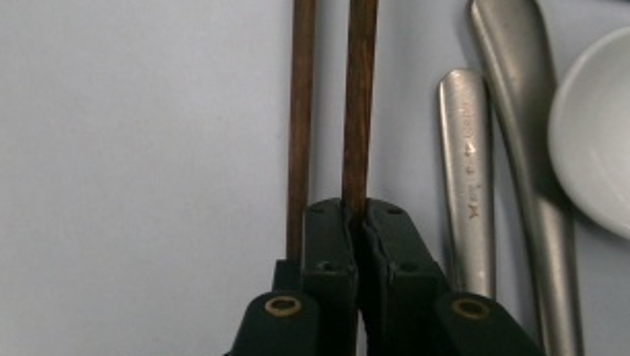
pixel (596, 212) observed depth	4 in
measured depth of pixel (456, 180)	4 in
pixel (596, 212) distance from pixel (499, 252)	1 in
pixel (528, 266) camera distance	4 in
